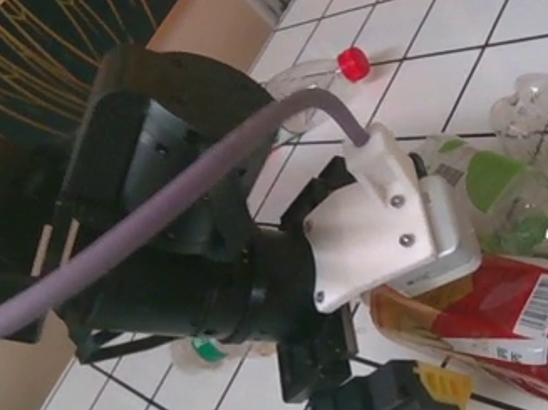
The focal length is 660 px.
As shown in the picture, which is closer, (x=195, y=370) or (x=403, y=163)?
(x=403, y=163)

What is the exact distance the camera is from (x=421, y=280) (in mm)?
299

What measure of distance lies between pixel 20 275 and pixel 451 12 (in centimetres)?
52.0

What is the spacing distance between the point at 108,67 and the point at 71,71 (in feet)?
2.161

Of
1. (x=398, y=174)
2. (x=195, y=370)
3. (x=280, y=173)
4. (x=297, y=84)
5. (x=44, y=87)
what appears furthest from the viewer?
(x=44, y=87)

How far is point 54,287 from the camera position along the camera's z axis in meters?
0.189

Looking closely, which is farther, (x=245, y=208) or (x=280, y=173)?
(x=280, y=173)

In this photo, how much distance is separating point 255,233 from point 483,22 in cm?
39.4

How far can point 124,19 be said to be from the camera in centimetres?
90.8

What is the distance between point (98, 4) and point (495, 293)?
71.1 cm

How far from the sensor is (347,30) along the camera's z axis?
0.778 meters

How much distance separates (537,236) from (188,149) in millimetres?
225

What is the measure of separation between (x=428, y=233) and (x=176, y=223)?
102mm

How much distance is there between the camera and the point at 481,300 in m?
0.340

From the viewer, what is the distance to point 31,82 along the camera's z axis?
83.7 centimetres

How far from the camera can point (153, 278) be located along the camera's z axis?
0.276m

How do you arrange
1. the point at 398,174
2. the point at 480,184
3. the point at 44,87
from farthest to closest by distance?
the point at 44,87 > the point at 480,184 > the point at 398,174

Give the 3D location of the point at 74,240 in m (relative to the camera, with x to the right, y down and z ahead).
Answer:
(-0.076, 0.014, 0.260)

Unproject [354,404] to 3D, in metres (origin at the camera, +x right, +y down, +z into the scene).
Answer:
(0.039, 0.096, 0.311)

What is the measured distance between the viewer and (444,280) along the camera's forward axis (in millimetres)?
298

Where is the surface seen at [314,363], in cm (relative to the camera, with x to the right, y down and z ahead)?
(2.0, 7.7, 31.7)

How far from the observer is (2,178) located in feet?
0.890

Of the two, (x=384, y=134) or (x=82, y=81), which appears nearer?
(x=384, y=134)
